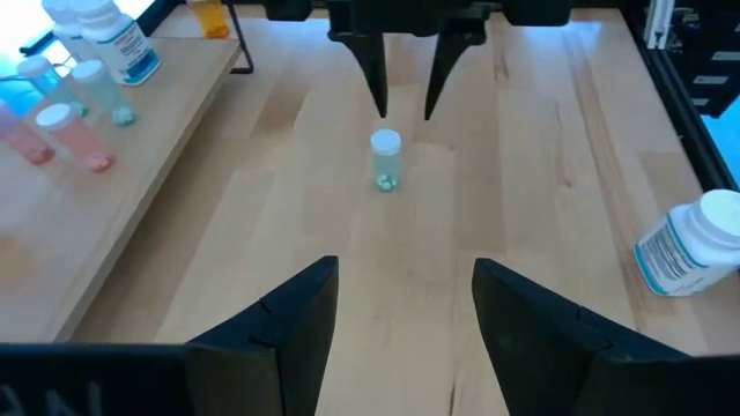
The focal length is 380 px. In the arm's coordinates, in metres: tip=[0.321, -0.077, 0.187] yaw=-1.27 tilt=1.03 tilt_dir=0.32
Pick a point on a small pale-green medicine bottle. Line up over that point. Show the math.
Small pale-green medicine bottle: pixel (385, 162)
Going straight down, the gripper lands at: (396, 412)
Gap right in the picture ≈ -0.003 m
Gap up in the picture ≈ 0.193 m
Picture right, in the arm's axes = (cos(yaw), sin(yaw)) = (cos(-1.27), sin(-1.27)) = (0.296, -0.955)
Picture up, in the arm's axes = (-sin(yaw), cos(yaw)) = (0.955, 0.296)
Move = gap right · picture right + gap up · picture up = -0.003 · (0.296, -0.955) + 0.193 · (0.955, 0.296) = (0.183, 0.060) m
Goal = tip + move = (0.321, -0.077) + (0.183, 0.060) = (0.504, -0.017) m
Length of the move = √(0.183² + 0.060²) = 0.193 m
Lined up before moving (within 0.02 m)? 0.193 ≥ 0.02, so no
